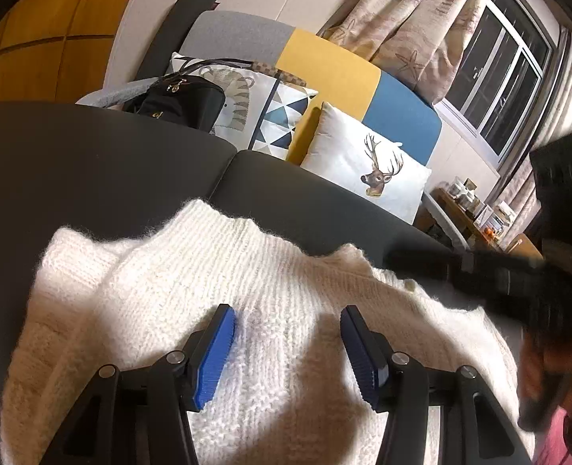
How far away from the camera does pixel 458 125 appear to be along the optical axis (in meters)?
1.079

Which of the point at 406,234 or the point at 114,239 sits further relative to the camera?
the point at 406,234

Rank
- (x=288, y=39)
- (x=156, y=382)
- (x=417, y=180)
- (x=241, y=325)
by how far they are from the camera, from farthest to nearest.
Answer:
1. (x=417, y=180)
2. (x=288, y=39)
3. (x=241, y=325)
4. (x=156, y=382)

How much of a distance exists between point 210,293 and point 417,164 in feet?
3.218

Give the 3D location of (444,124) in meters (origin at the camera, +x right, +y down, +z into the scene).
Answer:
(0.883, -0.619, 1.065)

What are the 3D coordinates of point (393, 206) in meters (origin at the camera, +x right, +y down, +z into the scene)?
(0.399, -0.100, 0.848)

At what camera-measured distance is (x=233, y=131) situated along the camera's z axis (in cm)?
69.0

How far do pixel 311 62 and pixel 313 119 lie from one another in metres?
0.227

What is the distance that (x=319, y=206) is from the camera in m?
0.321

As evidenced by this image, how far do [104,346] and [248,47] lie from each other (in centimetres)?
93.5

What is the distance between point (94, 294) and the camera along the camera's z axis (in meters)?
0.084

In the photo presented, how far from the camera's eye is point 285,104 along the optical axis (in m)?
0.680

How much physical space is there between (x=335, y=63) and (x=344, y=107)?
7.27 inches

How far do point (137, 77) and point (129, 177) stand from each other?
0.895 metres

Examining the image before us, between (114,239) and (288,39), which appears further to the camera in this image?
(288,39)

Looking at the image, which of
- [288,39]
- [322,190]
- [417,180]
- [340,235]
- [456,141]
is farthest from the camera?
[456,141]

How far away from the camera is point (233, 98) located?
653mm

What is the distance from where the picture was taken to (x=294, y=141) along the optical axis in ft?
2.664

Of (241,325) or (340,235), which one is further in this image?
(340,235)

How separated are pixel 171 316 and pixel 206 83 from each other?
667 mm

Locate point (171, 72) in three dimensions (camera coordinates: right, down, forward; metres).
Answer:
(-0.373, -0.532, 0.616)

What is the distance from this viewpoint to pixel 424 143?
2.942 feet

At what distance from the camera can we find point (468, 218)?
1.022m
